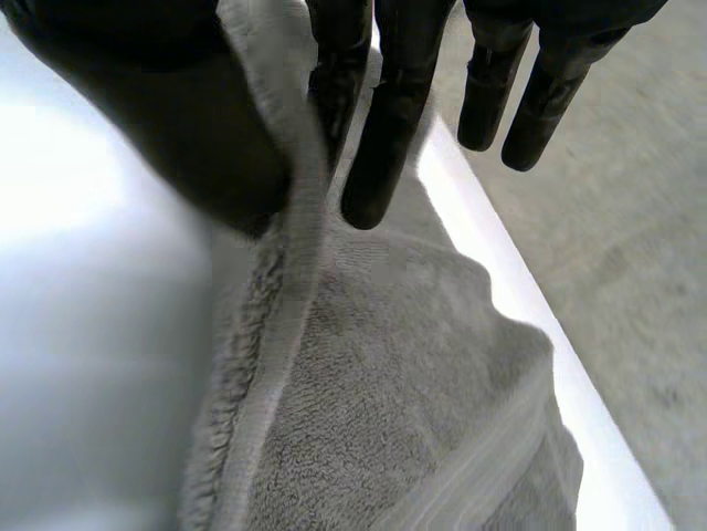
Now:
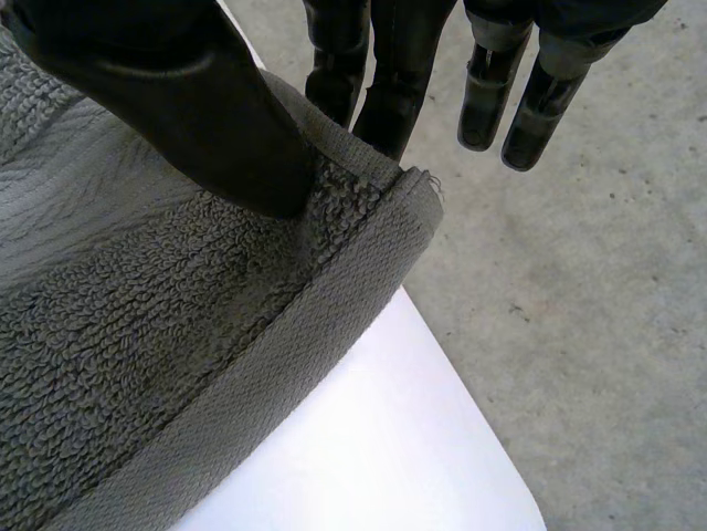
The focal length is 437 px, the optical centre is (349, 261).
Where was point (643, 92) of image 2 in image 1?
out of view
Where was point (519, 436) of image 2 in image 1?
out of view
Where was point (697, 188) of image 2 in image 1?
out of view
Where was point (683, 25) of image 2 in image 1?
out of view
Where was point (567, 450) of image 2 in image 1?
out of view
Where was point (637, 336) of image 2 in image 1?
out of view
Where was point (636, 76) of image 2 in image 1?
out of view
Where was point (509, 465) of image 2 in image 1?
out of view
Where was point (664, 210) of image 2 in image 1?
out of view
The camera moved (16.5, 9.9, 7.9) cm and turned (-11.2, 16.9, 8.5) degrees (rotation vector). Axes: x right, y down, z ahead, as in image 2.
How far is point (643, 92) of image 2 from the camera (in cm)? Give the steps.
In image 1: out of view, so can't triangulate
Estimated depth ≈ 45.8 cm
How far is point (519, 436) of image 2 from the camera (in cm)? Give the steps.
In image 1: out of view, so can't triangulate
Estimated depth ≈ 53.3 cm
